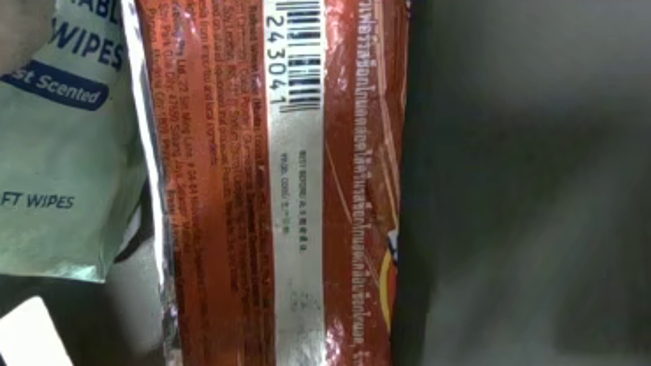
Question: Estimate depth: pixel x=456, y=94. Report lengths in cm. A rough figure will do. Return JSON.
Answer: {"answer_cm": 10}

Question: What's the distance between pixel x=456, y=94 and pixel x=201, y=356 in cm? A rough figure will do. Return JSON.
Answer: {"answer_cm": 6}

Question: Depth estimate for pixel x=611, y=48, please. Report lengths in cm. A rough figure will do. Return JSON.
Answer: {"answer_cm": 9}

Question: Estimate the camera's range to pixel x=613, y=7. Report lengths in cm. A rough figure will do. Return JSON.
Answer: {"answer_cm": 9}

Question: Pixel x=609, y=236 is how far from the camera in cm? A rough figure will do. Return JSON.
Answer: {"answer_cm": 10}

